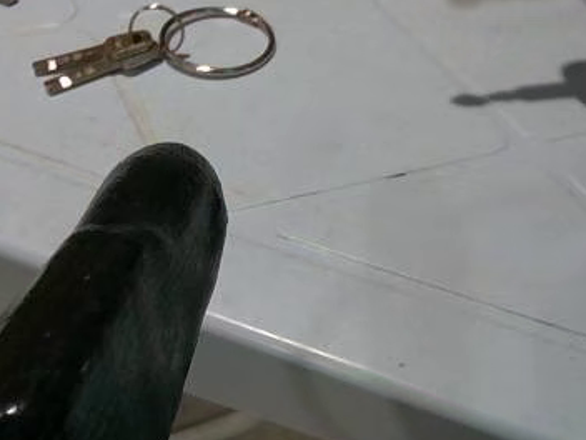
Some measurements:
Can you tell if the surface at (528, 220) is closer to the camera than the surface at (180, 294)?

no

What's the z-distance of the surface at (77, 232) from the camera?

Seen from the camera, the surface at (77, 232) lies at a depth of 82mm.

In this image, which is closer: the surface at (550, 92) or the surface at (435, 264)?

In the comparison between the surface at (550, 92) and the surface at (435, 264), the closer to the camera is the surface at (435, 264).

